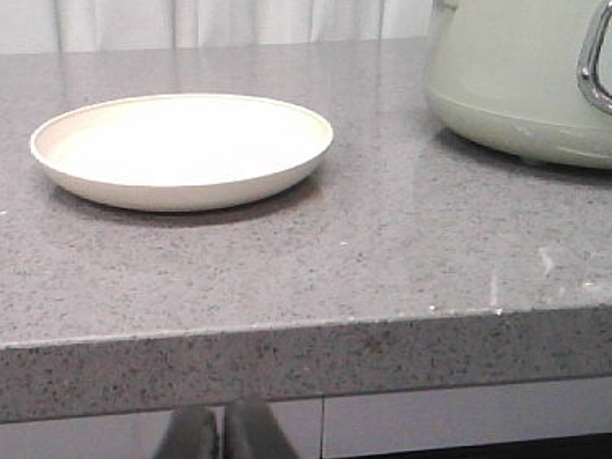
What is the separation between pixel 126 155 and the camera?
54.2cm

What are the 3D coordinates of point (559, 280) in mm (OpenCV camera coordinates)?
(120, 25, 401)

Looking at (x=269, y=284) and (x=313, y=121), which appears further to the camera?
(x=313, y=121)

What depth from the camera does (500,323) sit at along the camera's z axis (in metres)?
0.38

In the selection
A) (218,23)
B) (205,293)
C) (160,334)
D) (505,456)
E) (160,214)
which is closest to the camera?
(160,334)

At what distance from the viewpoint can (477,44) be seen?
1.723 ft

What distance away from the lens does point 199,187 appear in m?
0.44

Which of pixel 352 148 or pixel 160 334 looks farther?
pixel 352 148

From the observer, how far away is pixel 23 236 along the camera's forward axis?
43.3 centimetres

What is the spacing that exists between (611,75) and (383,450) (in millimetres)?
246

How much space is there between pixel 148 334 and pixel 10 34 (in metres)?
0.66

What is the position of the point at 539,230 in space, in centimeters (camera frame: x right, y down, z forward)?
(12.6, 0.1, 45.6)

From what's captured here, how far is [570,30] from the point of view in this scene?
484 millimetres

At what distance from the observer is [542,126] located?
0.51 metres

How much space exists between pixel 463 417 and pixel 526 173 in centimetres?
19.3

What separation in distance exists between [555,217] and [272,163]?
0.576 feet

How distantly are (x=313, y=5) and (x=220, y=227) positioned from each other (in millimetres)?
558

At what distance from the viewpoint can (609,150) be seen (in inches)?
19.66

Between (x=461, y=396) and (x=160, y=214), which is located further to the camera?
(x=160, y=214)

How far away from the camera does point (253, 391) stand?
36.5cm

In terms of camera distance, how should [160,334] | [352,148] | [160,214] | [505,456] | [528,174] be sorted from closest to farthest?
1. [160,334]
2. [505,456]
3. [160,214]
4. [528,174]
5. [352,148]

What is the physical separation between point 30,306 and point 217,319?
8.9cm

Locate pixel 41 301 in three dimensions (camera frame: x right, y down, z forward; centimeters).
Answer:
(-12.4, 3.4, 36.7)
